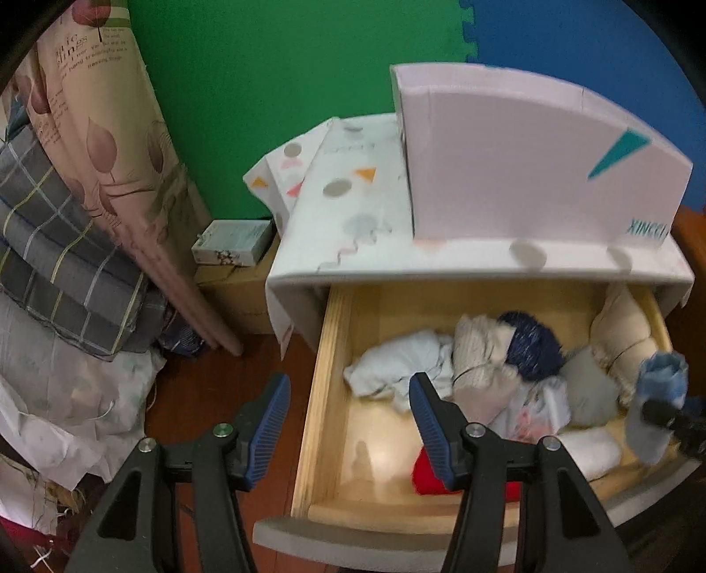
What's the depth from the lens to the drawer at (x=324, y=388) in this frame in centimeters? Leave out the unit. 21.5
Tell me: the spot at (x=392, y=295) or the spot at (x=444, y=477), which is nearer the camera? spot at (x=444, y=477)
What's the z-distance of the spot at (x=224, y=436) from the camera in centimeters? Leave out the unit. 7.0
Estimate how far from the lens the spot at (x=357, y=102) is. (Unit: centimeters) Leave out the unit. 40.6
